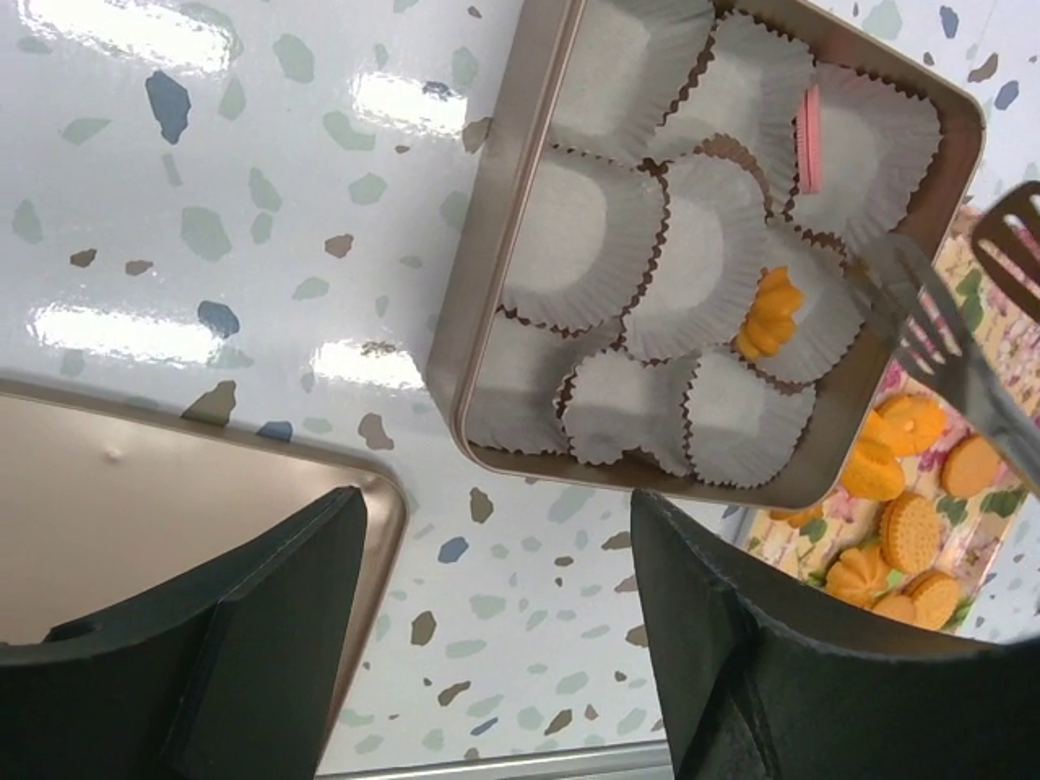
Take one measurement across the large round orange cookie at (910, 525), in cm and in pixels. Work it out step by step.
True size: about 4.7 cm
Edge pixels: (910, 493), (910, 572)
Size in the image = 572 - 493 = 79 px
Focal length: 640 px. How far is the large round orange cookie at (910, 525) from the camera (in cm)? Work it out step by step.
Distance from the camera = focal length * true size / size in the image = 640 * 4.7 / 79 = 38.1 cm
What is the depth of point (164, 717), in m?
0.066
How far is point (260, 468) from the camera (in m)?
0.258
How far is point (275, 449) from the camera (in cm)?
25.1
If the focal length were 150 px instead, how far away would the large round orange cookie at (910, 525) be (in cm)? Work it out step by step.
Distance from the camera = focal length * true size / size in the image = 150 * 4.7 / 79 = 8.9 cm
